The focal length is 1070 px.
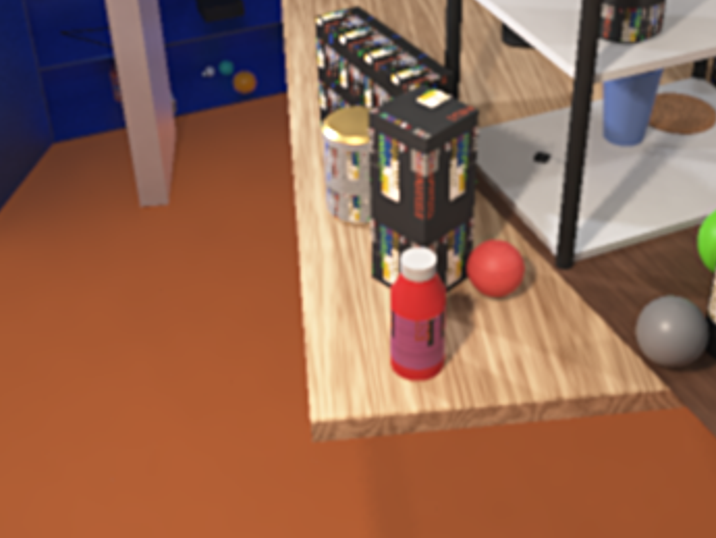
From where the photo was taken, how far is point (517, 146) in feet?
4.122

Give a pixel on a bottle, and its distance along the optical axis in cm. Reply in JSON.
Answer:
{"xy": [418, 318], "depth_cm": 92.2}

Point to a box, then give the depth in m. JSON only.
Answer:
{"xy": [422, 183], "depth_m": 0.957}

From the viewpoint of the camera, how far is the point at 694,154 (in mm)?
1233

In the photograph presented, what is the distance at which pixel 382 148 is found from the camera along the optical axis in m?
0.975

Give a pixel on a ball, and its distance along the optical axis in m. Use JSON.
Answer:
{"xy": [671, 331], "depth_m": 0.930}

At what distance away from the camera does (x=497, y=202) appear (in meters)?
1.183

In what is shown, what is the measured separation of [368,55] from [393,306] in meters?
0.345

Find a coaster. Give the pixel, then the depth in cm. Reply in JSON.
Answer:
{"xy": [681, 115], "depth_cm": 129.8}

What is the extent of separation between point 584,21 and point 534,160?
1.070 ft

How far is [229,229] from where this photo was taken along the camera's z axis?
8.584 ft

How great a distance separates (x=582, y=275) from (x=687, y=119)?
33.6cm

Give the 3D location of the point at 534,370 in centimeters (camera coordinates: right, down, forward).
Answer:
(16.1, 9.3, 97.4)

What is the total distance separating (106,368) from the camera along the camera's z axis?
2.245 m

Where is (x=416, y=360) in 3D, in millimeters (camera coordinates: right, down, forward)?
(52, 81, 952)

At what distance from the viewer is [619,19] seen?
989 millimetres

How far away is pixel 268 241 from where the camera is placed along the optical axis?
257.3cm
